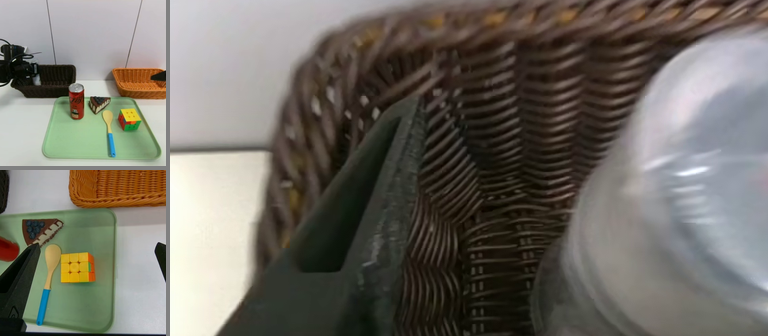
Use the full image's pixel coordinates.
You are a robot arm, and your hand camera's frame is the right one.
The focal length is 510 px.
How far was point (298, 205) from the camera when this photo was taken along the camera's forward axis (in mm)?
127

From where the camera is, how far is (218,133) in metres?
0.247

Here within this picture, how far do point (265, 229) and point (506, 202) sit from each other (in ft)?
0.367

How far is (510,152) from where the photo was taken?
19.6 centimetres

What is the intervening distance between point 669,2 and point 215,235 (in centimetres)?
20.9

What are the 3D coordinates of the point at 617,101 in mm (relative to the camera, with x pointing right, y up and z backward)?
(51, 23, -170)

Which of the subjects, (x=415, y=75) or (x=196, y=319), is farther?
(x=196, y=319)

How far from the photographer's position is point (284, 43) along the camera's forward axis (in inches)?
7.31

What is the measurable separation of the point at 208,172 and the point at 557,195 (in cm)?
16.0

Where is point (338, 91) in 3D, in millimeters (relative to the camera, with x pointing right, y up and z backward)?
(-33, 20, -137)

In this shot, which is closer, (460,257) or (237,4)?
(237,4)

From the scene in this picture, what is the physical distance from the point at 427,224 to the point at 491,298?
1.83 inches

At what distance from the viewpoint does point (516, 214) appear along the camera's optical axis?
220mm

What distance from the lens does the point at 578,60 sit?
0.497 ft

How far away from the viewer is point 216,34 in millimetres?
181

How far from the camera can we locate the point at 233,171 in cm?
25.1

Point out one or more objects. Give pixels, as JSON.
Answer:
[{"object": "translucent bottle", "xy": [733, 214]}]

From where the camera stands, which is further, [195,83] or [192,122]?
[192,122]
